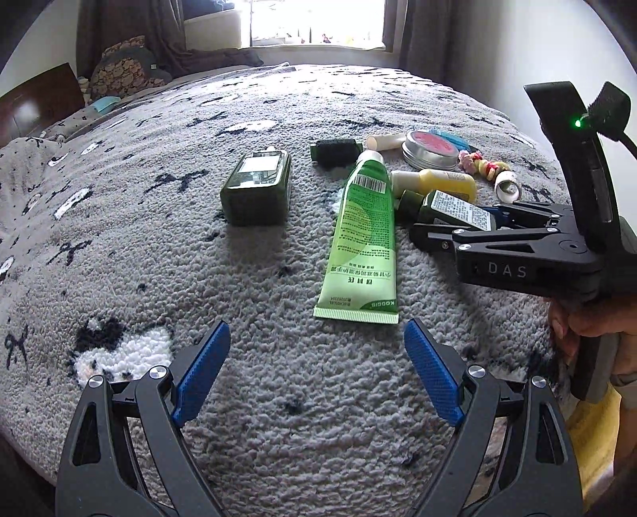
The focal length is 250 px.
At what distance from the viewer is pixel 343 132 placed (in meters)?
0.30

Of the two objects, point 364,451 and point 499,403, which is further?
point 364,451

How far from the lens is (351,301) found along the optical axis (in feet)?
0.43

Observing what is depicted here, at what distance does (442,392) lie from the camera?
0.229 feet

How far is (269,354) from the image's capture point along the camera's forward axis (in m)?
0.12

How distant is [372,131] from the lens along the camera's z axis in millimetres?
310

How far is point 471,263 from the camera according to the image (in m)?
0.11

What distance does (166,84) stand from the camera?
93.1 centimetres

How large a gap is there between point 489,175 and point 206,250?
311mm

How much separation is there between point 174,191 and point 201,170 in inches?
1.74

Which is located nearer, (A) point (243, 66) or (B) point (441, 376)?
(B) point (441, 376)

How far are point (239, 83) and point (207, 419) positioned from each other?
2.679 ft

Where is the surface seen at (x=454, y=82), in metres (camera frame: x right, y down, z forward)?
(1.015, -1.308, 1.292)

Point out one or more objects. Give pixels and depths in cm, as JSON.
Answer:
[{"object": "white label", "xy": [450, 207], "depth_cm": 16.4}, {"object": "grey patterned blanket", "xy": [279, 378], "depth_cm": 11.0}, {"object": "light green tube", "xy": [364, 243], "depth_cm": 15.8}]

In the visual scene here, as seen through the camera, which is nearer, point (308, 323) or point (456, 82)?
point (308, 323)

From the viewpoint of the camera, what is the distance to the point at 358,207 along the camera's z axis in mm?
178

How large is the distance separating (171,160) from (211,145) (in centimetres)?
5.9

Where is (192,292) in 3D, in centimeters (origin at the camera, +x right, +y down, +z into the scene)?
(-8.0, 2.3, 13.9)
